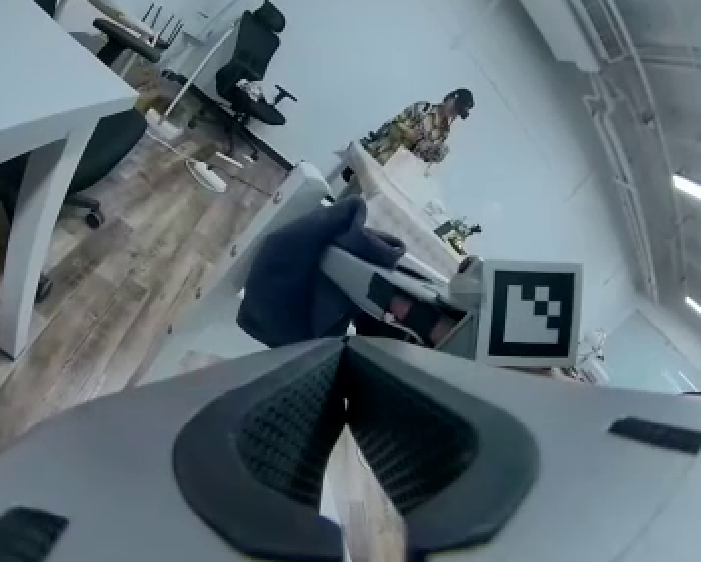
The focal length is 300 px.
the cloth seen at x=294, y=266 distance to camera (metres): 0.25
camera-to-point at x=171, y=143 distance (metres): 1.52
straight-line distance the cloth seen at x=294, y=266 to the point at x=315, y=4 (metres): 2.75
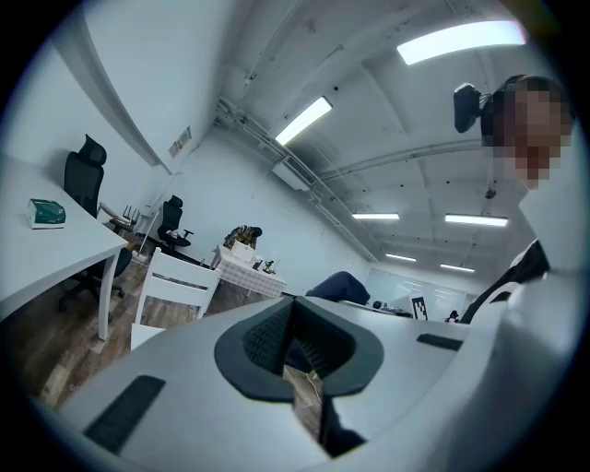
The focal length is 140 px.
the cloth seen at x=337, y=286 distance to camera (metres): 0.19
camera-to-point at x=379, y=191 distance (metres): 3.27
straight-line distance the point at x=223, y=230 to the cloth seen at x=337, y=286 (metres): 3.20
